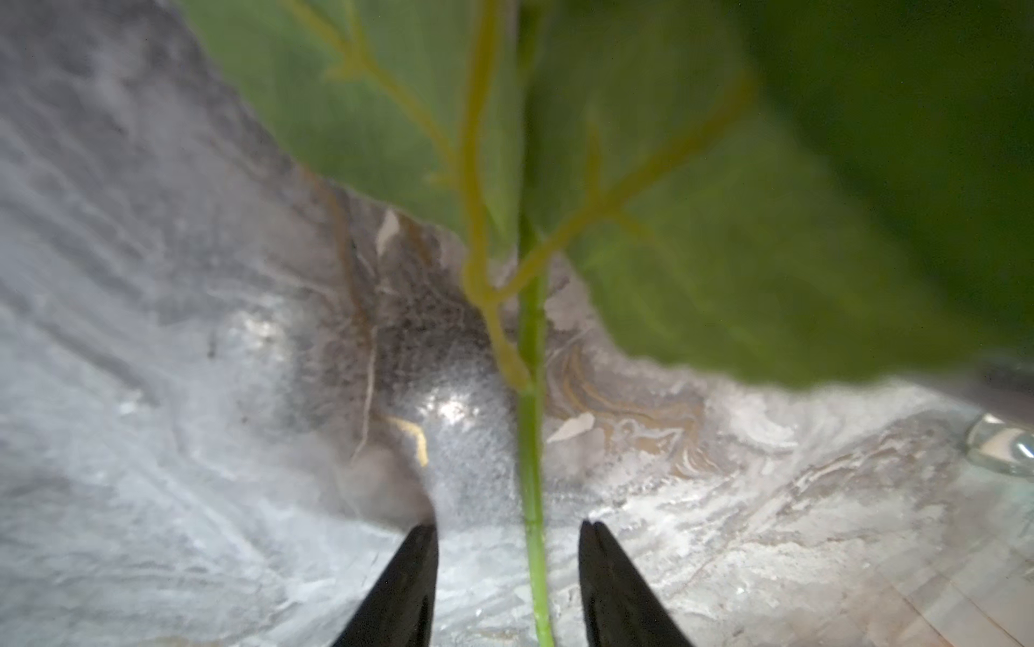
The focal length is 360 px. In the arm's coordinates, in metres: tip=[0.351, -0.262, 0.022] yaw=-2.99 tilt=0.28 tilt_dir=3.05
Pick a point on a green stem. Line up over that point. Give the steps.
Green stem: pixel (533, 295)
Spot straight below the gripper: (501, 510)
Gap right in the picture: about 0.008 m
Gap up in the picture: about 0.060 m
Picture right, in the arm's axes = (cos(yaw), sin(yaw)) = (cos(-2.99), sin(-2.99)) = (-0.989, -0.151)
Picture up, in the arm's axes = (-sin(yaw), cos(yaw)) = (0.151, -0.989)
Move = gap right * picture right + gap up * picture up = 0.008 * (-0.989, -0.151) + 0.060 * (0.151, -0.989) = (0.001, -0.061) m
Goal = tip + move = (0.351, -0.262) + (0.001, -0.061) = (0.352, -0.323) m
Length of the move = sqrt(0.001^2 + (-0.061)^2) = 0.061 m
Lined up before moving (within 0.02 m)? 0.061 >= 0.02, so no
